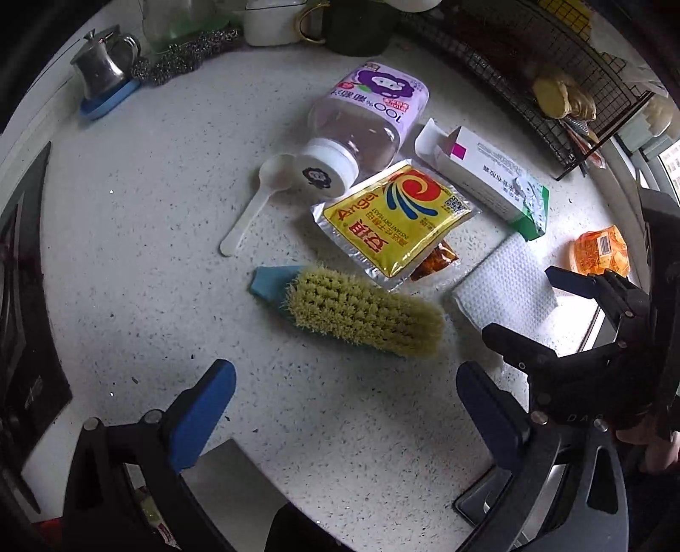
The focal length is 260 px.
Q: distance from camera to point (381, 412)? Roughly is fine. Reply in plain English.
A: The camera's distance to point (381, 412) comes out to 15 cm.
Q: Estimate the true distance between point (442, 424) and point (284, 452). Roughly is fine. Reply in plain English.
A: A string stretched from point (442, 424) to point (284, 452) would measure 11 cm.
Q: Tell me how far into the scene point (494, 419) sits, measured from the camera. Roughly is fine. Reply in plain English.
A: The distance between the lens and point (494, 419) is 7 cm.
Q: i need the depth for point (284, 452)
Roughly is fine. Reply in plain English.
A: Point (284, 452) lies at roughly 14 cm from the camera.
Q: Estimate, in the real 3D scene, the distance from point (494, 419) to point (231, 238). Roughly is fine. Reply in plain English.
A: Straight-line distance, point (494, 419) to point (231, 238): 17 cm.
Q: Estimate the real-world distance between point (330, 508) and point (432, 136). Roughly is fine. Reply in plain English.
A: Measured point to point, point (330, 508) and point (432, 136) are 30 cm apart.
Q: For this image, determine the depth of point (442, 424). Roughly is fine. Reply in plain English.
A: From the lens, point (442, 424) is about 15 cm away.
